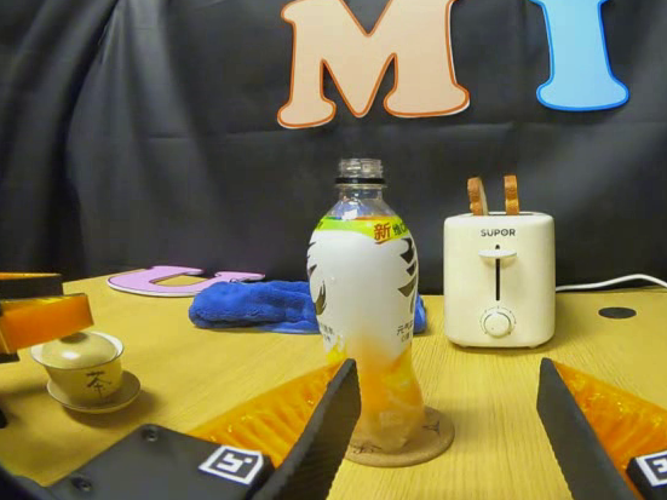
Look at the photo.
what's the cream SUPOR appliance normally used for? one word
Toasting

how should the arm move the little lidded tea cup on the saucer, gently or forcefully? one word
Gently

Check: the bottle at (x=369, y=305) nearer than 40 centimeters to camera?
yes

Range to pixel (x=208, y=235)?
80.8 centimeters

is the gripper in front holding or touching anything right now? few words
Nothing, jaws are open

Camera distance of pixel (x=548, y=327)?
30.0 centimeters

